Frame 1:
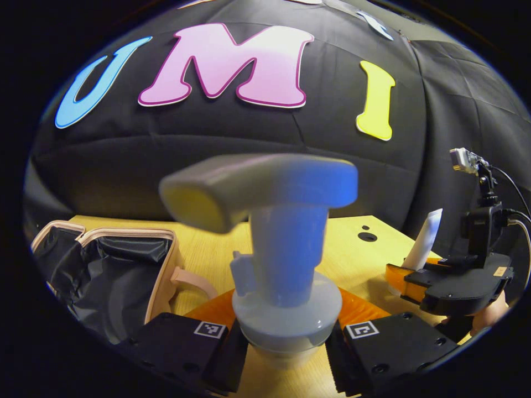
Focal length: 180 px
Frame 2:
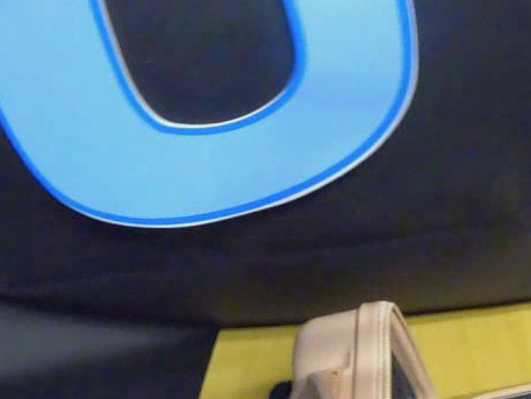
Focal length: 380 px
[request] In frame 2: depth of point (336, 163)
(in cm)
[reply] It's 26.5 cm away.
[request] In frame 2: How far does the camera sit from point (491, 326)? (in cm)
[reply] Somewhere near 39.5 cm.
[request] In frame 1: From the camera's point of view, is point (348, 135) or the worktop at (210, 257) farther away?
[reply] That would be point (348, 135).
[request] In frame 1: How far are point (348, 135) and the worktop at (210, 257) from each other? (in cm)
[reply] About 43.4 cm apart.
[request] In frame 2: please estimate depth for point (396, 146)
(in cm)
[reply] Point (396, 146) sits about 25.4 cm away.
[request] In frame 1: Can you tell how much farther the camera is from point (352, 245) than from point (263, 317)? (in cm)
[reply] It's 29.8 cm farther away.
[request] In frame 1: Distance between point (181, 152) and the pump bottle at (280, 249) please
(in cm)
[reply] ~34.1 cm
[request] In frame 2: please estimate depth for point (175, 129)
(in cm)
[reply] 25.4 cm, roughly.
